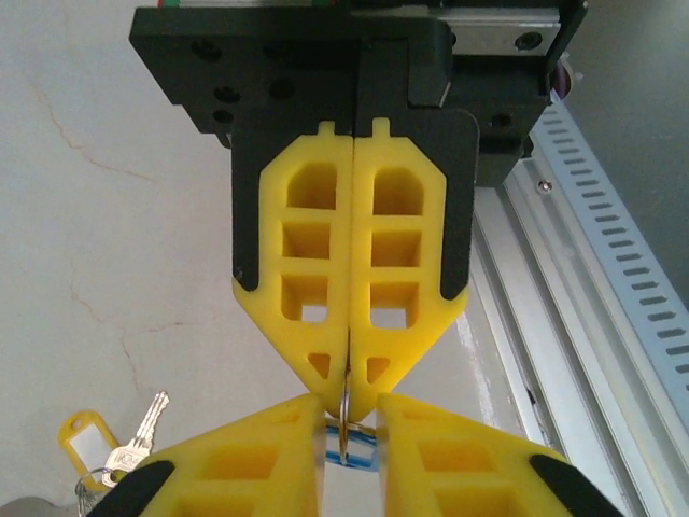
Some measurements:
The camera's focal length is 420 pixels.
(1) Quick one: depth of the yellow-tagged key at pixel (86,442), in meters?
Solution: 0.233 m or so.
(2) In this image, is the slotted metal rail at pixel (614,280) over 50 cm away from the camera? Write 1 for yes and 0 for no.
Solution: 0
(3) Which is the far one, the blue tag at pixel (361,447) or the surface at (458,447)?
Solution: The blue tag at pixel (361,447) is farther.
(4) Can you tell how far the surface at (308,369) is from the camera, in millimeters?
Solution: Roughly 93 mm from the viewpoint.
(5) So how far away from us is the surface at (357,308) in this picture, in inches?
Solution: Depth: 3.6 in.
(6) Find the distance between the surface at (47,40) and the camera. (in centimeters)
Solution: It's roughly 41.5 cm from the lens.
